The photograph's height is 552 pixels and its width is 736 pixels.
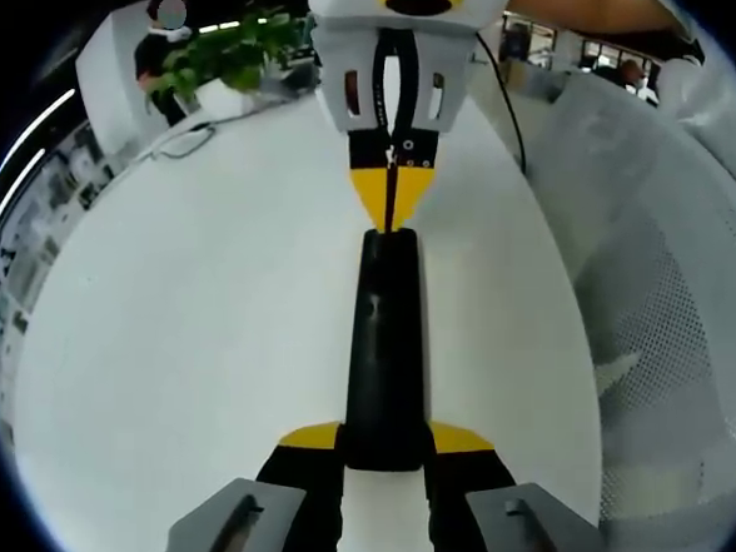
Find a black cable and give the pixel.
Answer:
[505, 93]

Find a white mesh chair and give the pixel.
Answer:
(675, 282)

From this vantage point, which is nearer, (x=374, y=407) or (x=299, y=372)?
(x=374, y=407)

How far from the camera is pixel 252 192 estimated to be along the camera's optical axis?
10.42 inches

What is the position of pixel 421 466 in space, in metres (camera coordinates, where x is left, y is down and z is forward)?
(-0.024, 0.091, 0.101)

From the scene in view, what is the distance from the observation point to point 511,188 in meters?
0.23

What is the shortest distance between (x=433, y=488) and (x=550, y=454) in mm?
93

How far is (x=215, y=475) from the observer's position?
105mm

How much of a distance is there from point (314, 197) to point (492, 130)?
11.05 inches

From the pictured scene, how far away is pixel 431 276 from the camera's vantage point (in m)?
0.17

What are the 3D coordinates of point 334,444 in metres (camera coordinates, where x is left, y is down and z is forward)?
(0.013, 0.060, 0.081)

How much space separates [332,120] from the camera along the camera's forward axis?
12.0cm

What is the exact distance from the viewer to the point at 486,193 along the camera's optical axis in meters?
0.22

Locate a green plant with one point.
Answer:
(238, 50)

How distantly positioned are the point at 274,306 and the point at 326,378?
0.06m

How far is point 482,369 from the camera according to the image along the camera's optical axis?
0.429ft

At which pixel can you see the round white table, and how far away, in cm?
(187,294), 18.7 cm

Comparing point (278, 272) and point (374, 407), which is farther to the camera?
point (278, 272)

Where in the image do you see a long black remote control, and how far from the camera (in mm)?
(384, 346), 134 mm

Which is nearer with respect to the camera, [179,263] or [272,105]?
[179,263]

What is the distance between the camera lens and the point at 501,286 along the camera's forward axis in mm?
162

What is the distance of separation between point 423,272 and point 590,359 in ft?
0.43
